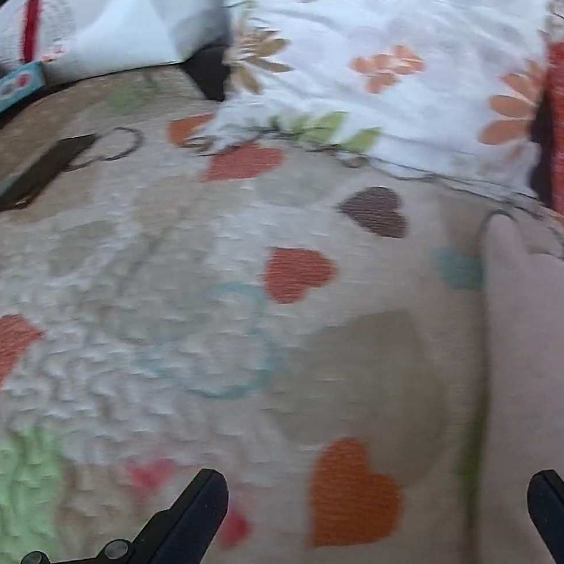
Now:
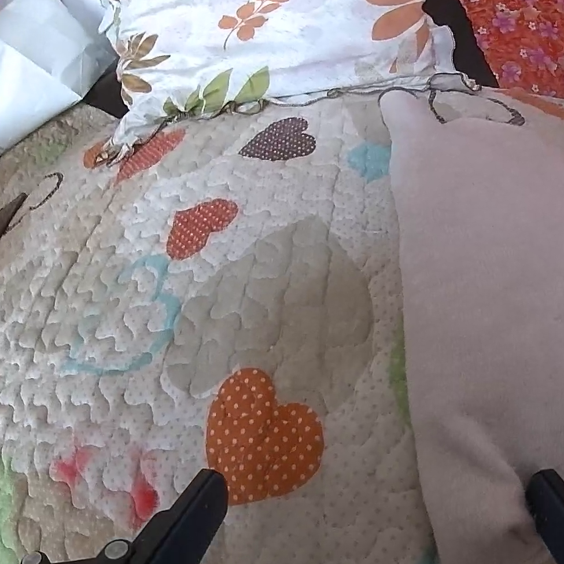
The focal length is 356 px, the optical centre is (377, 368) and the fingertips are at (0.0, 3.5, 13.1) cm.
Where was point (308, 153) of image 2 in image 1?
[400, 236]
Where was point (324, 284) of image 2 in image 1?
[412, 379]
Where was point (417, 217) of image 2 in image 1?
[510, 345]
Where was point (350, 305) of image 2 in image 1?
[430, 404]
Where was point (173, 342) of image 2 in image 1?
[272, 386]
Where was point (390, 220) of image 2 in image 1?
[468, 337]
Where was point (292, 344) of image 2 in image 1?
[385, 425]
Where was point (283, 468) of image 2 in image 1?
[368, 522]
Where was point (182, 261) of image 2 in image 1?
[279, 304]
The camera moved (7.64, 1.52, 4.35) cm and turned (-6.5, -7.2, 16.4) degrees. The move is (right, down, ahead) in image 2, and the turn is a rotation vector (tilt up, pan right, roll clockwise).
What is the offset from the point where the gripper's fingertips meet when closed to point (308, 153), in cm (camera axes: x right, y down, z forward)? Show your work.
Match in image 1: (400, 236)
Lens distortion: too large to triangulate
Depth: about 25.0 cm
Right of the camera: about -5.7 cm
Down from the camera: about -17.7 cm
From the fingertips = (right, down, depth) - fingertips = (-5.7, -17.7, 25.0) - (0.0, 3.5, 13.1) = (-5.7, -21.2, 11.9) cm
Between the fingers? no
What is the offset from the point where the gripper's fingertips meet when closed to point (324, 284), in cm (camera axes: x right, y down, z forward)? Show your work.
Match in image 1: (412, 379)
Lens distortion: small
Without the rotation = (412, 379) rotated by (6.5, 7.2, -16.4) degrees = (454, 322)
Parallax in x = 454 - 324 = 130 px
Pixels from centre = 454 - 377 = 77 px
Depth = (focal length * move right - pixels from centre * move ahead) / parallax = (356 * 7.64 - 77 * 4.35) / 130 = (2719.84 - 334.95) / 130 = 2384.89 / 130 = 18.3 cm
Right of the camera = (x - centre x) * depth / focal length = (324 - 377) * 18.3 / 356 = -2.7 cm
Down from the camera = (y - centre y) * depth / focal length = (284 - 368) * 18.3 / 356 = -4.3 cm
From the fingertips = (right, down, depth) - fingertips = (-2.7, -4.3, 18.3) - (0.0, 3.5, 13.1) = (-2.7, -7.8, 5.2) cm
Between the fingers? no
